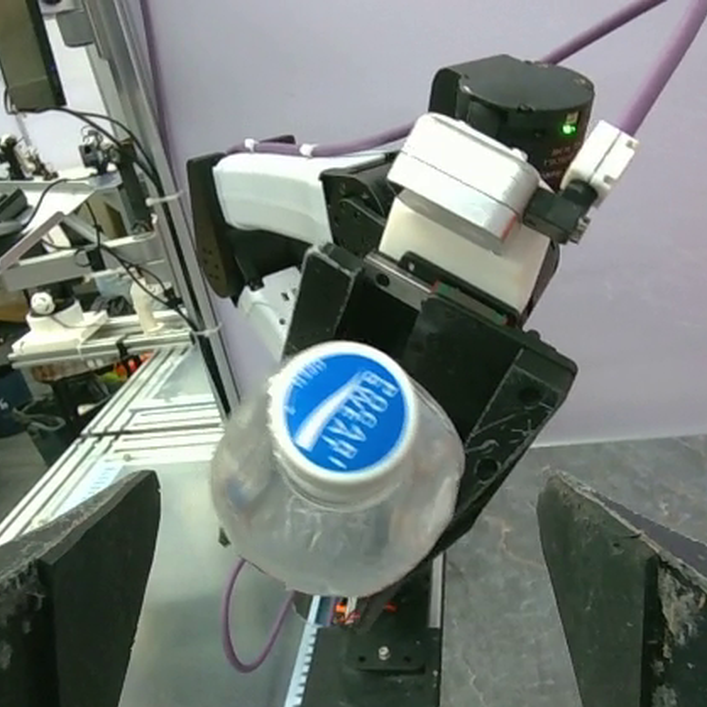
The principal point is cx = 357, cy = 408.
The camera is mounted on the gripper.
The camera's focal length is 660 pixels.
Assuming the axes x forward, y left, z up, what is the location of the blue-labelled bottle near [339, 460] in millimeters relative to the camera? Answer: (128, 4, -10)
